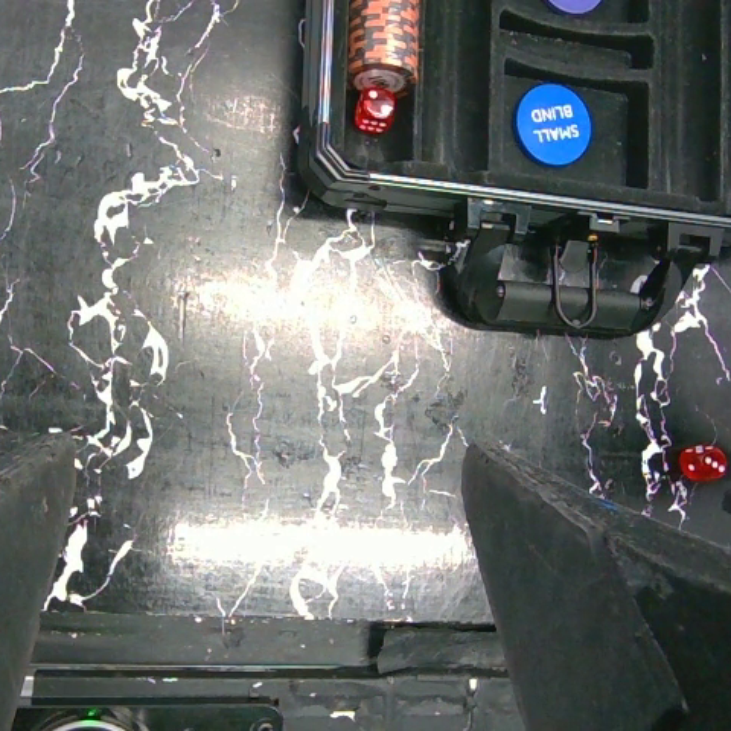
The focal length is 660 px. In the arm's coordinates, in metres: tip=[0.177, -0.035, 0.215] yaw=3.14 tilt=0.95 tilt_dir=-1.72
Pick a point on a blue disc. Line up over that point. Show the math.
Blue disc: pixel (555, 122)
Going straight down, the gripper lands at: (190, 426)
Gap right in the picture ≈ 0.209 m
Gap up in the picture ≈ 0.177 m
Picture right, in the arm's axes = (cos(yaw), sin(yaw)) = (cos(3.14), sin(3.14)) = (-1.000, 0.002)
Picture up, in the arm's axes = (-sin(yaw), cos(yaw)) = (-0.002, -1.000)
Move = gap right × picture right + gap up × picture up = 0.209 × (-1.000, 0.002) + 0.177 × (-0.002, -1.000) = (-0.209, -0.177) m
Goal = tip + move = (0.177, -0.035) + (-0.209, -0.177) = (-0.032, -0.212) m
Distance to move = √((-0.209)² + (-0.177)²) = 0.274 m
Lined up to begin with (within 0.02 m)? 0.274 ≥ 0.02, so no
